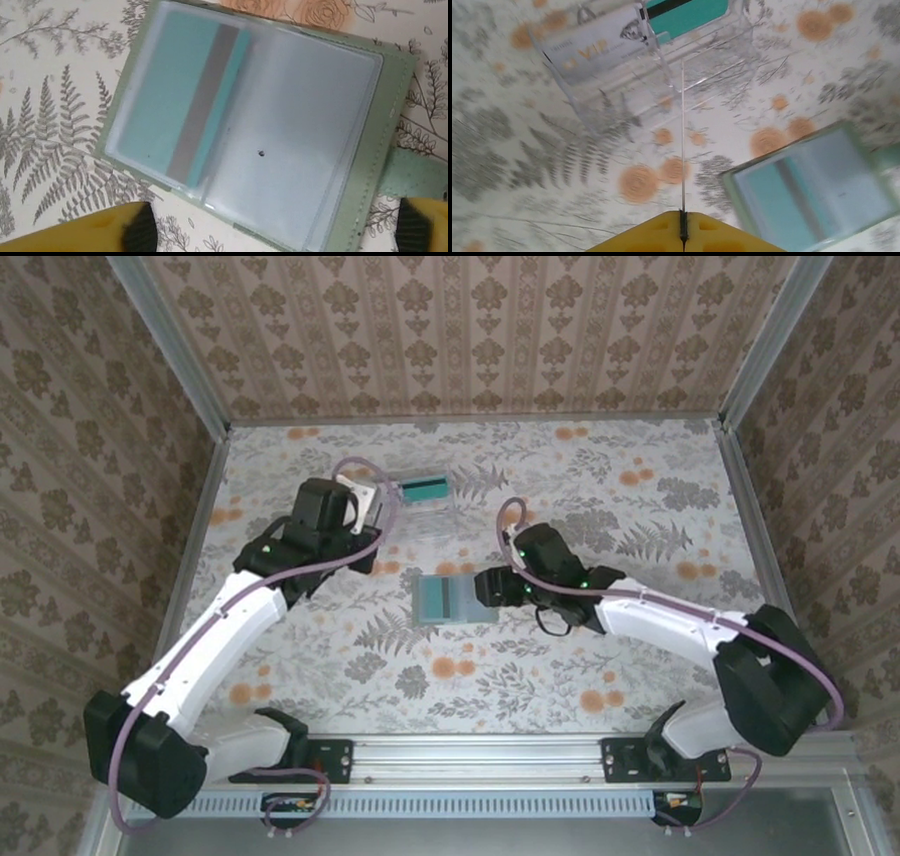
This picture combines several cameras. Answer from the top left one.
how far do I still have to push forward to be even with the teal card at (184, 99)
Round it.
12 centimetres

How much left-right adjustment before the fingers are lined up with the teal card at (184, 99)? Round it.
5 centimetres left

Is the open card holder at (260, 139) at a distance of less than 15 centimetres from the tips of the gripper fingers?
yes

